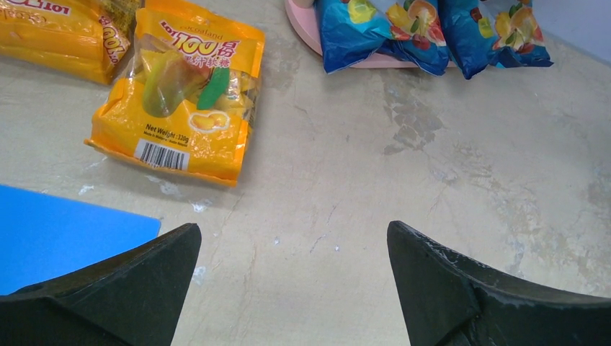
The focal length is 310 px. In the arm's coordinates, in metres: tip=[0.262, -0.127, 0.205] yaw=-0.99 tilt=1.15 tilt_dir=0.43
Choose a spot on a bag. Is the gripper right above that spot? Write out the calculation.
Bag: pixel (174, 118)
Going straight down, the gripper lands at: (244, 251)
Gap right in the picture ≈ -0.075 m
Gap up in the picture ≈ 0.107 m
Picture right, in the arm's axes = (cos(yaw), sin(yaw)) = (cos(-0.99), sin(-0.99)) = (0.549, -0.836)
Picture up, in the arm's axes = (-sin(yaw), cos(yaw)) = (0.836, 0.549)
Move = gap right × picture right + gap up × picture up = -0.075 × (0.549, -0.836) + 0.107 × (0.836, 0.549) = (0.048, 0.121) m
Goal = tip + move = (0.262, -0.127) + (0.048, 0.121) = (0.310, -0.006) m
Length of the move = √(0.048² + 0.121²) = 0.130 m
Lined up (within 0.02 m)? 0.130 ≥ 0.02, so no
